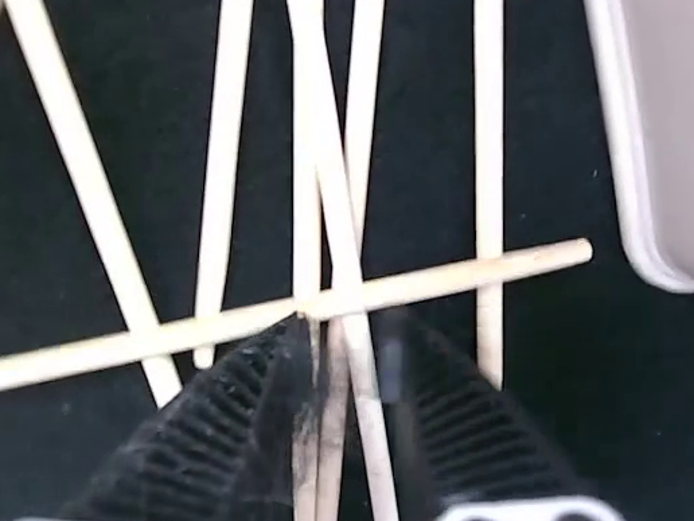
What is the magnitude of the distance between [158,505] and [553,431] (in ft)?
0.322

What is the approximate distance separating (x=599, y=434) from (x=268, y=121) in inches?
4.21

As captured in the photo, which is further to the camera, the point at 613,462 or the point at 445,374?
the point at 613,462

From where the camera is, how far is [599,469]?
15.0 centimetres

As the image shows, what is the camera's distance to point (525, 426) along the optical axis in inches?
3.71

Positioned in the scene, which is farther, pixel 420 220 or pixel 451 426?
pixel 420 220

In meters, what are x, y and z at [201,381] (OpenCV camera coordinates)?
(-0.025, 0.021, 0.106)

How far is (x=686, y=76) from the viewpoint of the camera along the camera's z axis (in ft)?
0.377

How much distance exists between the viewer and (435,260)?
0.436 ft

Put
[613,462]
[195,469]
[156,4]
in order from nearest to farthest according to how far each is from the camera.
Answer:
1. [195,469]
2. [156,4]
3. [613,462]

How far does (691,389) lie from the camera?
0.149 metres

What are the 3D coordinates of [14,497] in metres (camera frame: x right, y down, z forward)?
(-0.070, 0.050, 0.131)

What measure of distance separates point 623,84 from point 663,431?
8.5 cm

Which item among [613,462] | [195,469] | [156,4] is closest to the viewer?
[195,469]

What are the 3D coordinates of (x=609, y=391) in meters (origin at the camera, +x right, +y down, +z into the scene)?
(0.063, 0.031, 0.146)

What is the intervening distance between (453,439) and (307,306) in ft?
0.153

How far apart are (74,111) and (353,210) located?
5.6 cm

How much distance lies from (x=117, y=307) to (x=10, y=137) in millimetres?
38

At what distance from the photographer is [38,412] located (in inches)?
5.02

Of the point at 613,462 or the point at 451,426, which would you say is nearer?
the point at 451,426

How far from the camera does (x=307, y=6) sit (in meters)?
0.115

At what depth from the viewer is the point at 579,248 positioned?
0.444 ft

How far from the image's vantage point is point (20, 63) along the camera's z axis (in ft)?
0.372
